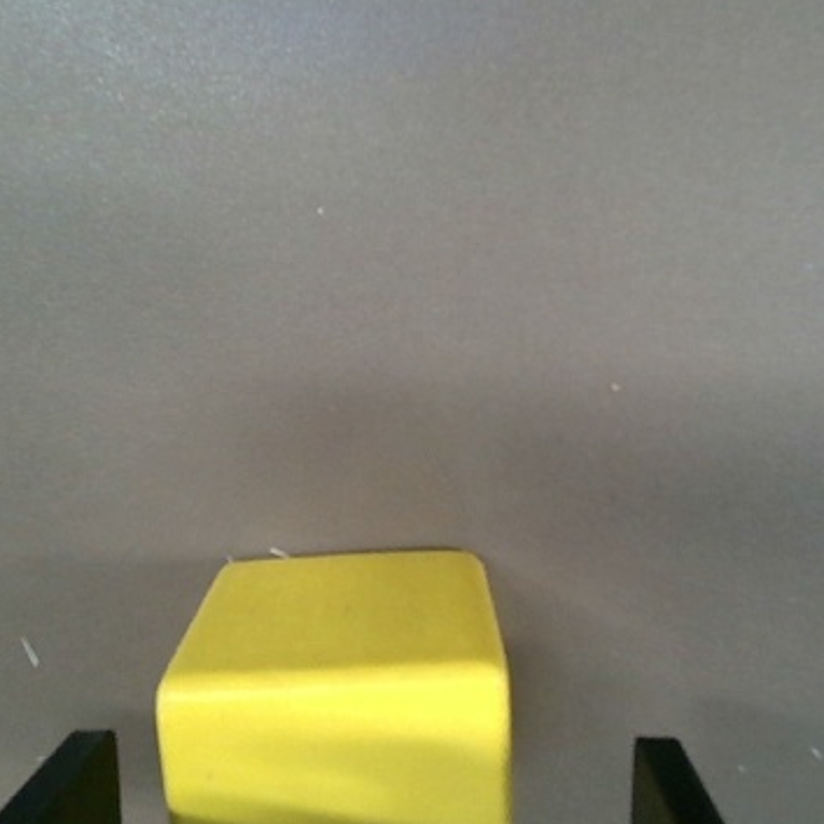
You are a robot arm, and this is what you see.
### Give the straight-line distance between the small yellow cube at 341,783 and the tool tip. (Unit: mm) Format: JSON
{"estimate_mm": 36}

